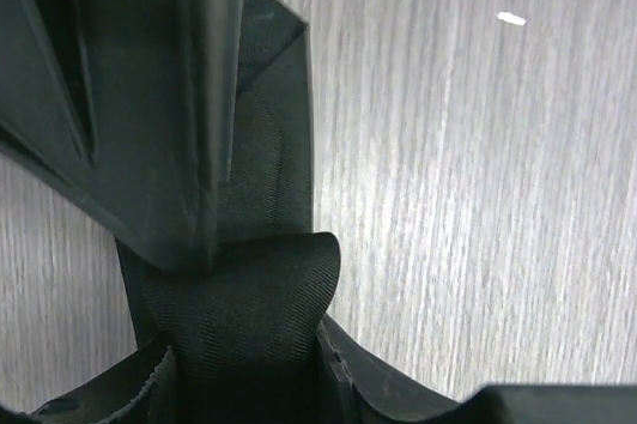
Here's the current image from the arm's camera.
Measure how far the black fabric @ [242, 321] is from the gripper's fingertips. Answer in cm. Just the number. 2.5
